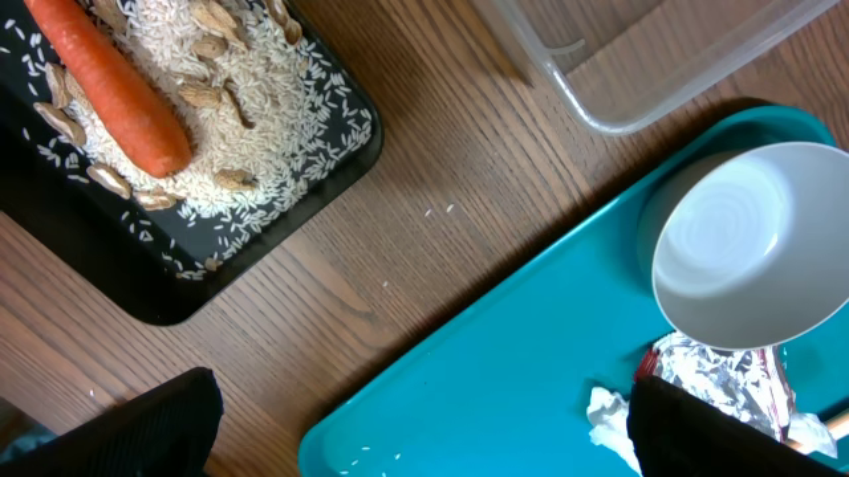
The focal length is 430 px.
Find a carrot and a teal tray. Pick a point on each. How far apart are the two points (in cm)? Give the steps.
Carrot: pixel (137, 117), depth ≈ 21.4 cm
Teal tray: pixel (472, 410), depth ≈ 31.9 cm
Offset across the image ≈ 26.0 cm
Depth offset = 31.9 − 21.4 = 10.5 cm
Distance = √(offset across the image² + depth offset²) = √(26.0² + 10.5²) = 28.0 cm
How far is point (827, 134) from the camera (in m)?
0.238
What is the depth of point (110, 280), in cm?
24.4
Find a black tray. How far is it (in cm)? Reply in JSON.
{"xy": [66, 211], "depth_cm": 24.6}
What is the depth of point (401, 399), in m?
0.315
